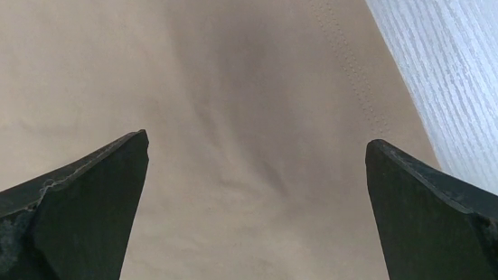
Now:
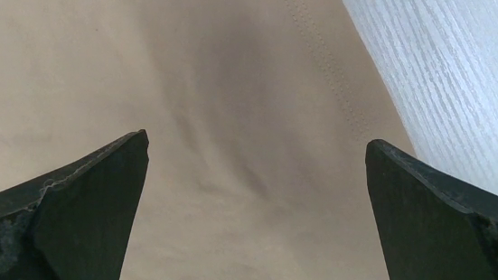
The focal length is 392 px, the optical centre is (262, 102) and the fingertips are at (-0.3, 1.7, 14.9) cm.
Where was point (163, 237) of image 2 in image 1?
[183, 229]
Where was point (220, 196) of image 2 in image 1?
[239, 191]
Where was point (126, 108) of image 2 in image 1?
[149, 102]
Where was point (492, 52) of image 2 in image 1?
out of view
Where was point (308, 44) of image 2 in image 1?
[331, 44]
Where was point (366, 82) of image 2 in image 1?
[387, 83]
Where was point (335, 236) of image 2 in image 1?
[352, 233]
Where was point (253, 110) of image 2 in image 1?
[275, 107]
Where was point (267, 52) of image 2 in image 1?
[290, 51]
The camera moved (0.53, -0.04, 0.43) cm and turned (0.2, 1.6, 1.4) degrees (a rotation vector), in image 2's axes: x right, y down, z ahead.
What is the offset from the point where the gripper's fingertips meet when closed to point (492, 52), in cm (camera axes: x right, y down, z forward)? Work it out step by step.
Same point in image 1: out of view, so can't triangulate
Depth ≈ 17.4 cm
Right of the camera = (x − centre x) × depth ÷ focal length = (492 − 262) × 17.4 ÷ 392 = 10.2 cm
Down from the camera = (y − centre y) × depth ÷ focal length = (52 − 102) × 17.4 ÷ 392 = -2.2 cm
Offset = (right, down, depth) − fingertips = (10.2, -2.2, 17.4) − (-0.3, 1.7, 14.9) = (10.5, -3.9, 2.5) cm
Is that point where the fingertips would close? no
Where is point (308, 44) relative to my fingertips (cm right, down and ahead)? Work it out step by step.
Same point in image 1: (331, 44)
Lens distortion: small
Corrected for the turn = (331, 44) rotated by (-0.2, -1.6, -1.4) degrees = (318, 44)
Parallax in x = 318 − 308 = 10 px
Pixels from centre = 318 − 262 = 56 px
Depth = (focal length × move right − pixels from centre × move ahead) ÷ parallax = (392 × 0.53 − 56 × 0.43) ÷ 10 = (207.76 − 24.08) ÷ 10 = 183.68 ÷ 10 = 18.4 cm
Right of the camera = (x − centre x) × depth ÷ focal length = (308 − 262) × 18.4 ÷ 392 = 2.2 cm
Down from the camera = (y − centre y) × depth ÷ focal length = (44 − 102) × 18.4 ÷ 392 = -2.7 cm
Offset = (right, down, depth) − fingertips = (2.2, -2.7, 18.4) − (-0.3, 1.7, 14.9) = (2.5, -4.4, 3.5) cm
Is that point where the fingertips would close? no
